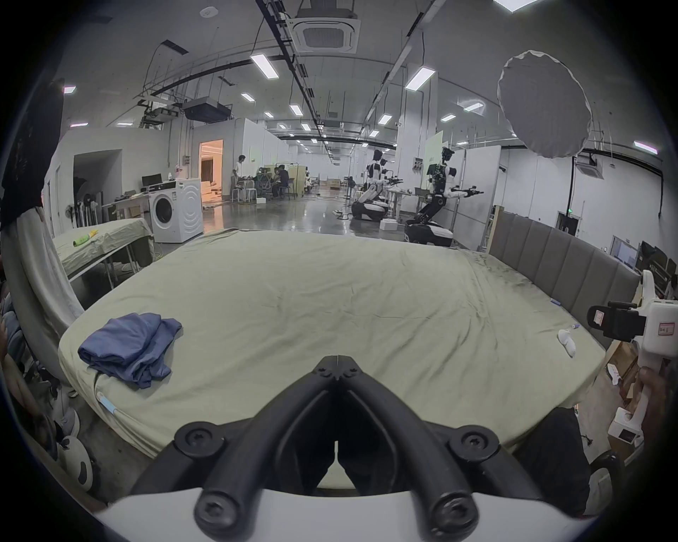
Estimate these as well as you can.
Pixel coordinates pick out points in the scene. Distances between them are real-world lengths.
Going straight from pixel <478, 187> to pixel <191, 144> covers 28.9 feet.
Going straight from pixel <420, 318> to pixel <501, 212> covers 4.1 feet.
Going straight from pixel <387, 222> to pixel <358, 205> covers 3.0 feet.
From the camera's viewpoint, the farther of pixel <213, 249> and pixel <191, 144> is pixel <191, 144>.
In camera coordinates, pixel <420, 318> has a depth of 1.6 feet.
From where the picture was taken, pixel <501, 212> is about 3.6 feet away.
